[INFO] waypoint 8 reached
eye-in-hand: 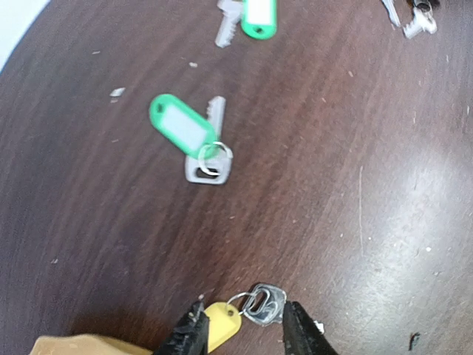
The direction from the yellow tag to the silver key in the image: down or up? Up
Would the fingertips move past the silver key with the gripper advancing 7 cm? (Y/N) N
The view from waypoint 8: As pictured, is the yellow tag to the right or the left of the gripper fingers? Left
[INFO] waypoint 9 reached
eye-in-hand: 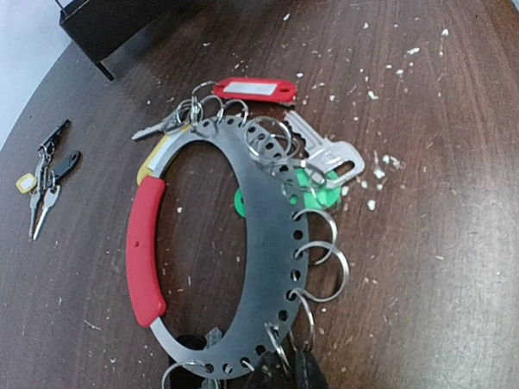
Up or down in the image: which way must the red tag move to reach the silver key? Down
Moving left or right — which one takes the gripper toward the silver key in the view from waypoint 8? Left
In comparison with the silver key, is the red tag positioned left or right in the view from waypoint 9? Right
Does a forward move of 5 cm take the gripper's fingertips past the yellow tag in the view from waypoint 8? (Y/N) Y
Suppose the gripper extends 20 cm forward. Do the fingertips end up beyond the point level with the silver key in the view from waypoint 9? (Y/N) Y
